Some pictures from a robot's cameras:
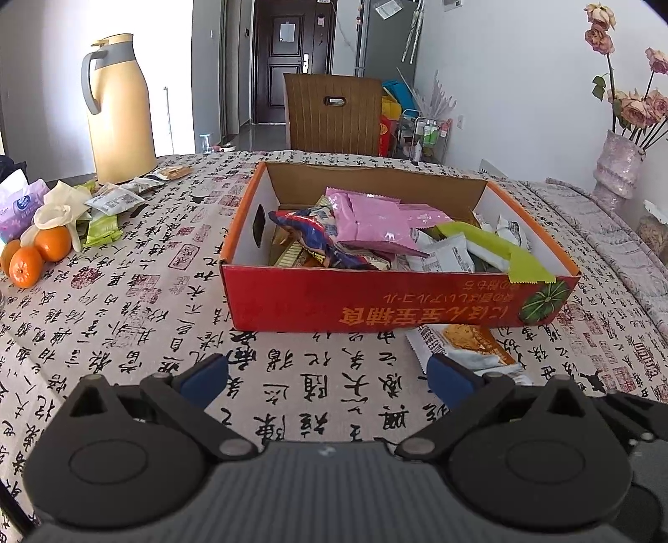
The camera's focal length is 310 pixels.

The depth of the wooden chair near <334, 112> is 1071 millimetres.
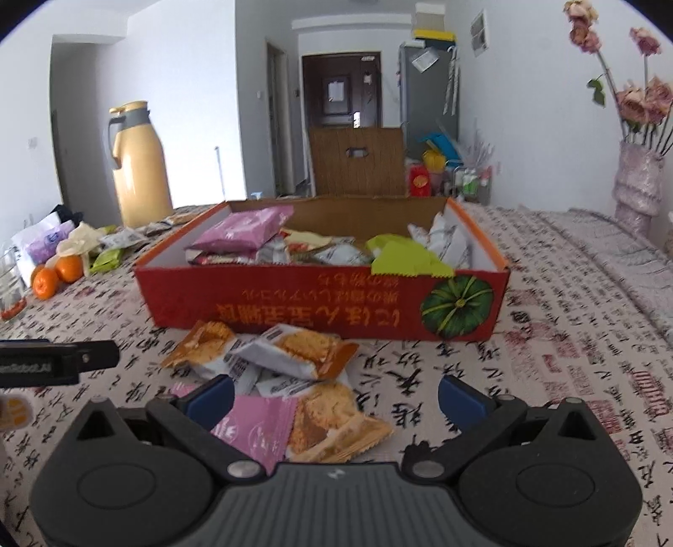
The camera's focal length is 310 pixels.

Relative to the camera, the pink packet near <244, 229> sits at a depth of 264 millimetres.
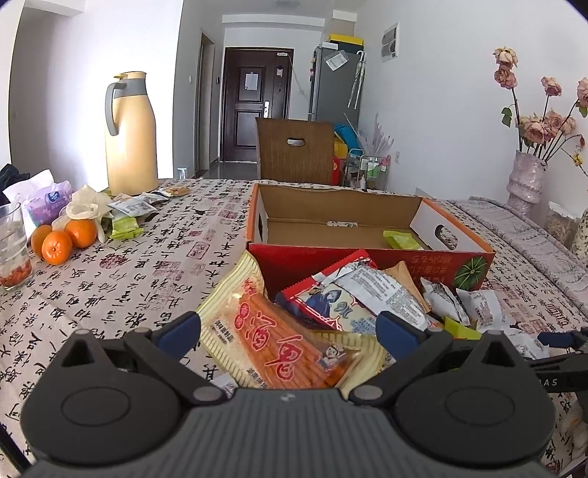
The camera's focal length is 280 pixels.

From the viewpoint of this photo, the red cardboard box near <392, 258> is 279 millimetres away.
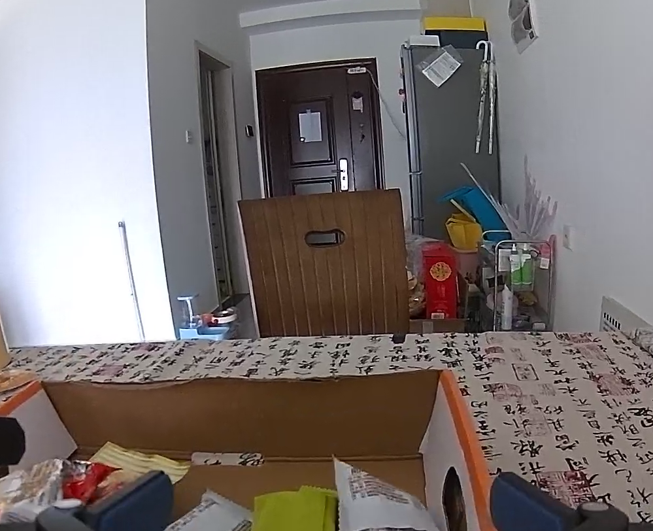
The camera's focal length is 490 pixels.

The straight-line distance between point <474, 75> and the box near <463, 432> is 2957 millimetres.
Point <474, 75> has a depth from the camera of 2763 millimetres.
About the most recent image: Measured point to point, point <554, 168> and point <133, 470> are 1934 millimetres apart.
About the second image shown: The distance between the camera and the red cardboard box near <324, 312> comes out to 246 millimetres.
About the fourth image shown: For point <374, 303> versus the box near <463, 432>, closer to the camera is the box near <463, 432>.
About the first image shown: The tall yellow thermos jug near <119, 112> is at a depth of 425 millimetres.
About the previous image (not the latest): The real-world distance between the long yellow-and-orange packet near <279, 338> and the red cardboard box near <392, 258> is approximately 155 millimetres.
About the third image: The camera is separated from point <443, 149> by 1292 millimetres.
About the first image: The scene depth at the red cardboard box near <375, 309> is 237 millimetres.
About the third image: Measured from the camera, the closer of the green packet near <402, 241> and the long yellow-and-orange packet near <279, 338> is the long yellow-and-orange packet.
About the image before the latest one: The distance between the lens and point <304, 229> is 477 millimetres.
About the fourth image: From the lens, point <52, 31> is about 2553 millimetres away.
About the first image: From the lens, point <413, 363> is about 237 millimetres away.
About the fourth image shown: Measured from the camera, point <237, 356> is 574 millimetres away.
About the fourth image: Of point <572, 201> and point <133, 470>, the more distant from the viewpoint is point <572, 201>.
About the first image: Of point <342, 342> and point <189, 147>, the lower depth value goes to point <342, 342>.
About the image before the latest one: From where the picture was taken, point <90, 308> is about 245 millimetres away.
